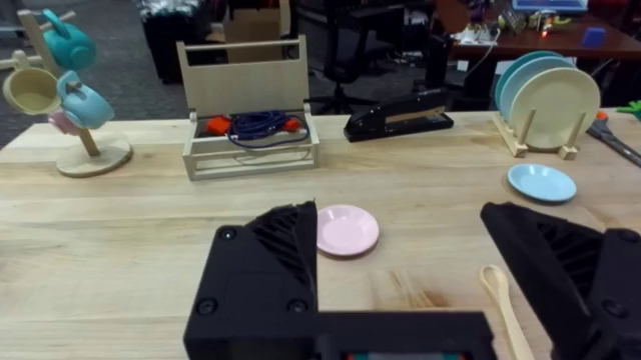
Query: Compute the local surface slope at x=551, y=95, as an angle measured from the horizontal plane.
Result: ~78 degrees
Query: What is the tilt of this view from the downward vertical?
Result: ~54 degrees
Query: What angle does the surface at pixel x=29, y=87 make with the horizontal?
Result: ~81 degrees
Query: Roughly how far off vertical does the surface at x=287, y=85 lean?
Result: ~10 degrees
